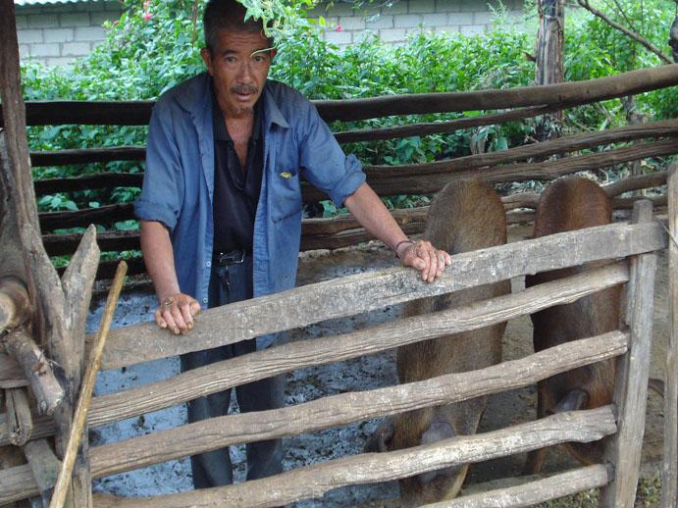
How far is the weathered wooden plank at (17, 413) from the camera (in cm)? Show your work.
Opposite edges: (15, 388), (22, 445)
Physical span ≈ 17.4 cm
Span in pixels = √((22 - 15)² + (445 - 388)²) = 57 px
Focal length ≈ 800 px
Distance from the camera = focal length · physical span / span in pixels = 800 · 17.4 / 57 = 244.2 cm
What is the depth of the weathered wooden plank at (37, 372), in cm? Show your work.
Opposite edges: (14, 330), (57, 409)
Physical span ≈ 25.4 cm
Span in pixels = √((57 - 14)² + (409 - 330)²) = 90 px
Distance from the camera = focal length · physical span / span in pixels = 800 · 25.4 / 90 = 225.8 cm
